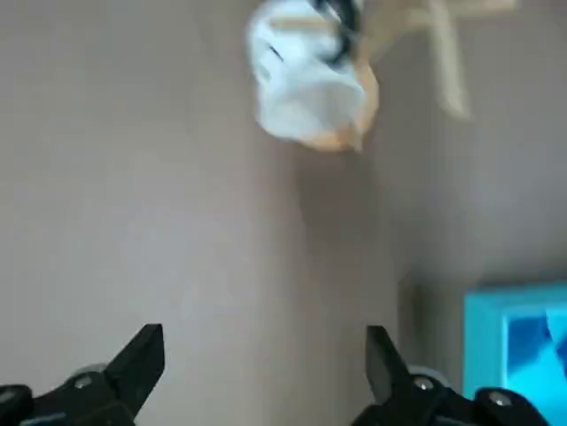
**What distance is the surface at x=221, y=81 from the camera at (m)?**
0.469

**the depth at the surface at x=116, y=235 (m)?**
0.479

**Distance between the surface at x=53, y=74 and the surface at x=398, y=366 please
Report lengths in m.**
0.535

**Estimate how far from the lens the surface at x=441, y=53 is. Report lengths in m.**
0.495

